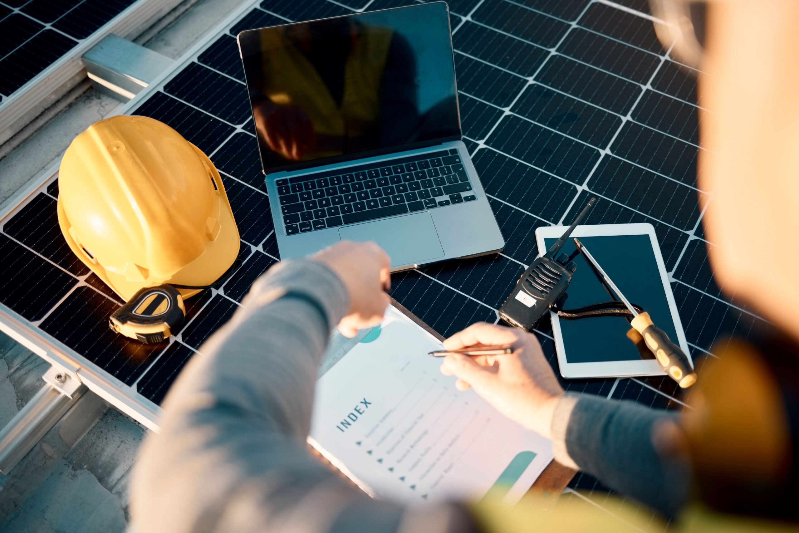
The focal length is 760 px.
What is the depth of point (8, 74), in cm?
127.6
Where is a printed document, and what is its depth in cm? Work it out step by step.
Position in the image: (416, 422)
Opposite edges: (320, 369), (529, 486)
Apparent size = √((529 − 320)² + (486 − 369)²) = 240 px
Physical size ≈ 27.7 cm
Depth = focal length × physical size ÷ apparent size = 760 × 27.7 ÷ 240 = 87.7 cm
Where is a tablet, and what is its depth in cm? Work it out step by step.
Position in the image: (633, 281)
Opposite edges: (609, 375), (617, 224)
Apparent size = √((617 − 609)² + (375 − 224)²) = 151 px
Physical size ≈ 19.7 cm
Depth = focal length × physical size ÷ apparent size = 760 × 19.7 ÷ 151 = 99.2 cm
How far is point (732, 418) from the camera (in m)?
0.625
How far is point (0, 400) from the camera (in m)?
1.171
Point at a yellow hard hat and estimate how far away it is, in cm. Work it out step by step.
Position in the image: (144, 208)
Opposite edges: (73, 140), (218, 276)
Apparent size = √((218 − 73)² + (276 − 140)²) = 199 px
Physical size ≈ 23.4 cm
Depth = focal length × physical size ÷ apparent size = 760 × 23.4 ÷ 199 = 89.4 cm
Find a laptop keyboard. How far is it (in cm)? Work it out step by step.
Position in the image: (373, 192)
Opposite edges: (280, 208), (466, 174)
Apparent size = √((466 − 280)² + (208 − 174)²) = 189 px
Physical size ≈ 25.8 cm
Depth = focal length × physical size ÷ apparent size = 760 × 25.8 ÷ 189 = 103.7 cm
